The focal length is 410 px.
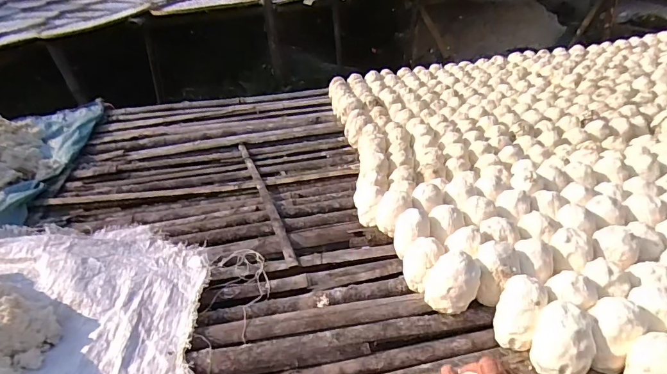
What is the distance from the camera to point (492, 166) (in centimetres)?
101.2

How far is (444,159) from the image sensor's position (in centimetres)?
108.1

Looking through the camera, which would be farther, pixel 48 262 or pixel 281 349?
pixel 48 262

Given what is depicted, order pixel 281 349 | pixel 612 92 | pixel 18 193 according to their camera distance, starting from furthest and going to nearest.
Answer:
pixel 612 92, pixel 18 193, pixel 281 349

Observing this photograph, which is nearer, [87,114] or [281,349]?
[281,349]

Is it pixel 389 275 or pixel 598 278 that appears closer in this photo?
pixel 598 278

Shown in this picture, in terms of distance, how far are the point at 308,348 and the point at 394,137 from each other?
719mm

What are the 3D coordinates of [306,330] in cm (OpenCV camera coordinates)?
(-4.8, 25.5, 72.7)

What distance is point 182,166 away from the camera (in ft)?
4.447

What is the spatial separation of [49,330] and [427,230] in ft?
2.389

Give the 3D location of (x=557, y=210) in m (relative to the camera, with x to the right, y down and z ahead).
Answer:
(0.467, 0.049, 0.853)

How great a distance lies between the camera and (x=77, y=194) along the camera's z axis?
1192 mm

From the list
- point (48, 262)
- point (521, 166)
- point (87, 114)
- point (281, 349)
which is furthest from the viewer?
point (87, 114)

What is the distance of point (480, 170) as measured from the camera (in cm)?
103.2

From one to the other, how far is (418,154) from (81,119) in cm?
138.2

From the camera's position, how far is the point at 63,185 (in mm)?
1236

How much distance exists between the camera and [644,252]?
745mm

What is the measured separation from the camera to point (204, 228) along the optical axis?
40.37 inches

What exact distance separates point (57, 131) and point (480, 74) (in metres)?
1.684

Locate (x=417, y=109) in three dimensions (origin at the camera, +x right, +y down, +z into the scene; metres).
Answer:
(0.283, -0.261, 1.386)

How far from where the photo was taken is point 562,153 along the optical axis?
1067mm

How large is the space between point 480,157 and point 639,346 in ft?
1.956

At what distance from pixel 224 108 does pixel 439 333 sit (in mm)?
1341
